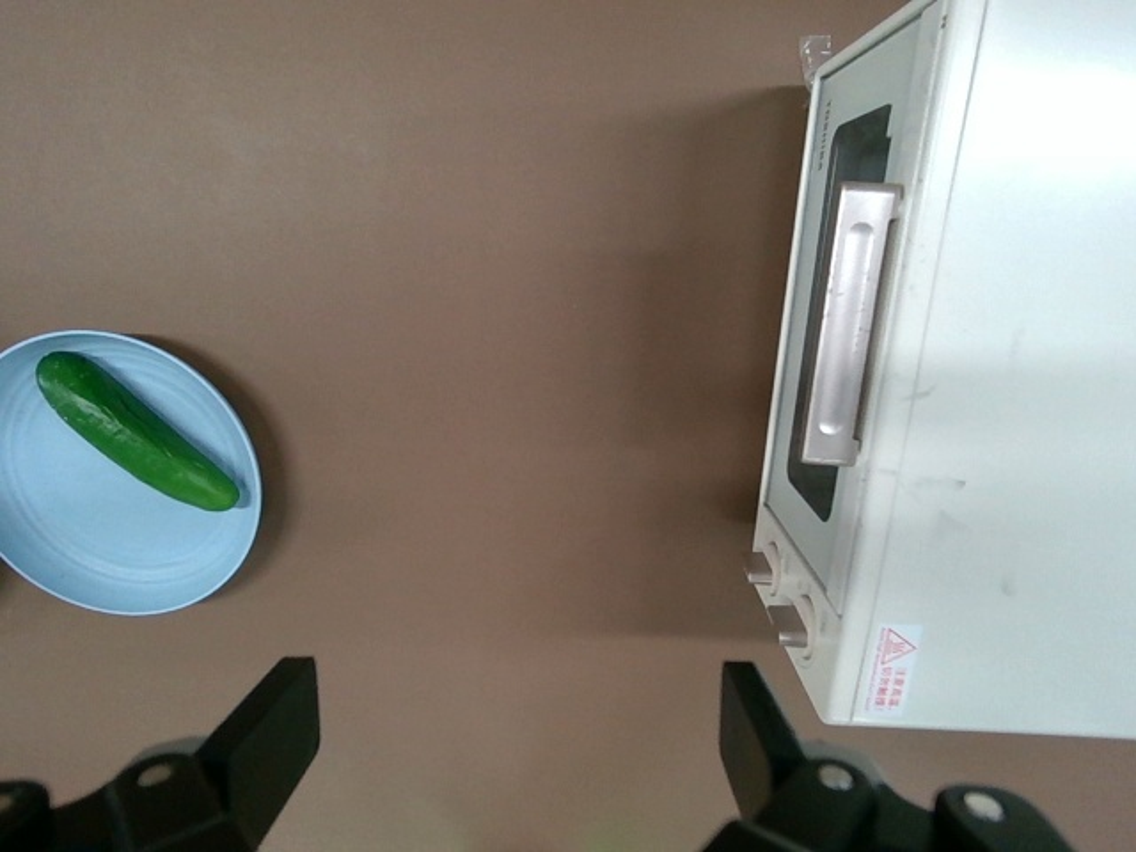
Was the camera aimed too far left to have the cucumber centred?
no
Which side of centre would the cucumber appear on in a copy of this photo wrongly mirrored left-to-right twice, right or left?
left
